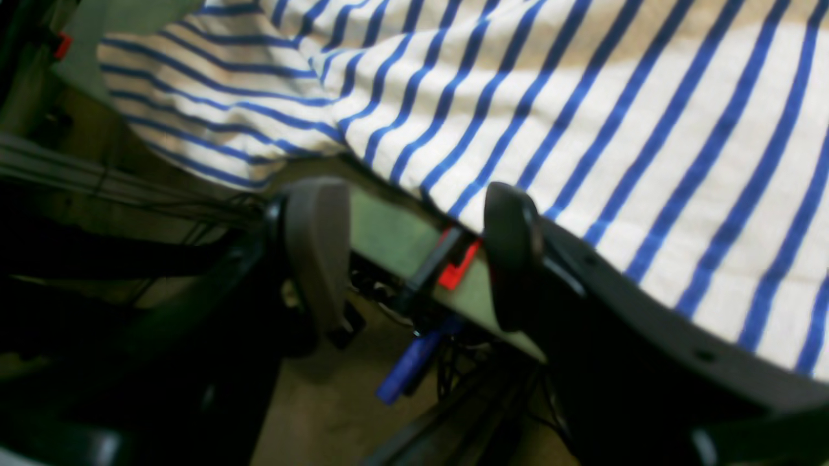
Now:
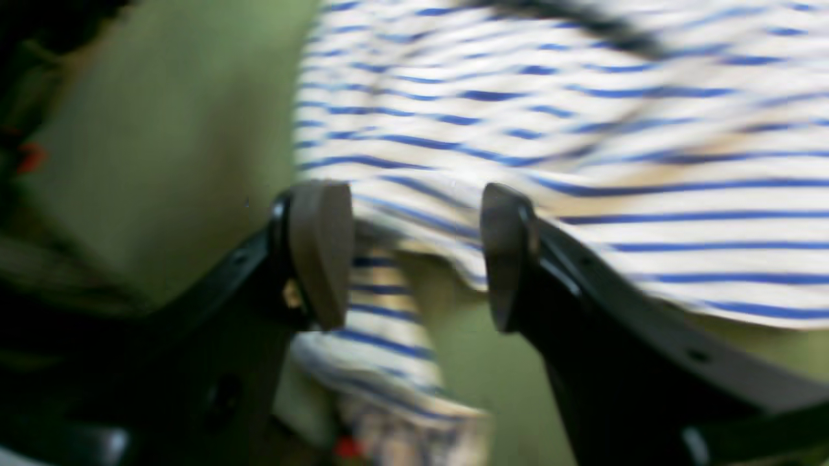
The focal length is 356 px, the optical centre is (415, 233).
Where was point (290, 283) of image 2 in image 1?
on the gripper
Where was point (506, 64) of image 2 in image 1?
out of view
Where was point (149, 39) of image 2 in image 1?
out of view
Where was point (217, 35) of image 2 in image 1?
out of view
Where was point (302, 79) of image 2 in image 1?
out of view
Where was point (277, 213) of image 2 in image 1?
on the gripper
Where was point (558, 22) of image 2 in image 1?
out of view
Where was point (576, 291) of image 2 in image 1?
on the gripper
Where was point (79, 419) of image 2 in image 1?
on the gripper
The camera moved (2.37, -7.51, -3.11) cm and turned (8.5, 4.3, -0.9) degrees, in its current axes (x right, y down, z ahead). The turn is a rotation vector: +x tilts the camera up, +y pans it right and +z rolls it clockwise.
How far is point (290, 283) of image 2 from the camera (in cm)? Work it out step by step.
Same point in image 1: it moves with the camera, so can't triangulate
Depth ≈ 8.6 cm
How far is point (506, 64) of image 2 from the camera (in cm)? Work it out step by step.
Same point in image 1: out of view, so can't triangulate
Depth ≈ 24.2 cm
